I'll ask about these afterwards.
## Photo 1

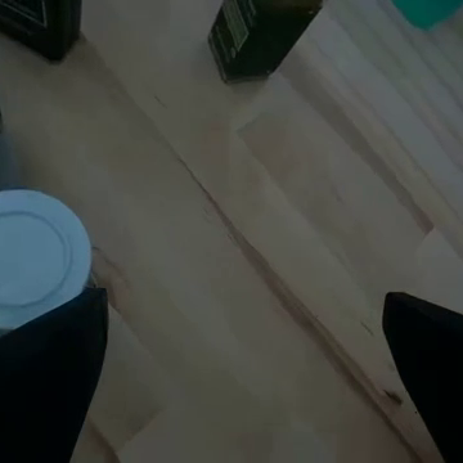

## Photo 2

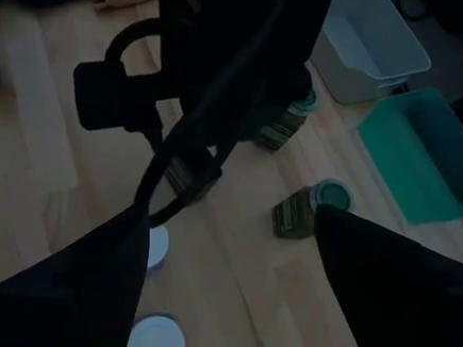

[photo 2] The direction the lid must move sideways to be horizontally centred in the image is right.
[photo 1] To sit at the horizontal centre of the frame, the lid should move right.
